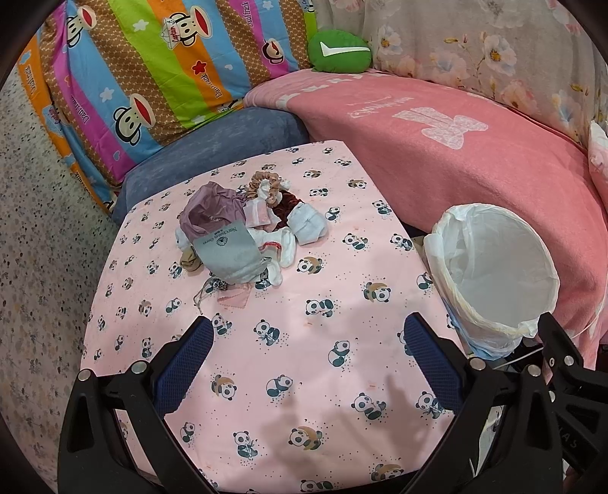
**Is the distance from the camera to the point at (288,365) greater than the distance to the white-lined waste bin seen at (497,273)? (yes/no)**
No

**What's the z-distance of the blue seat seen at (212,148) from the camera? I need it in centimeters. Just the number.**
70.1

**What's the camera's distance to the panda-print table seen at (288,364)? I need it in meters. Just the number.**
0.245

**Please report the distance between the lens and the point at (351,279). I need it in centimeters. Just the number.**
30.3

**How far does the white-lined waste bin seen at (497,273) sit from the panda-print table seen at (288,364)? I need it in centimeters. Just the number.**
45.0

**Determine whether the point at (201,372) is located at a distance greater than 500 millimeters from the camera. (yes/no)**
No

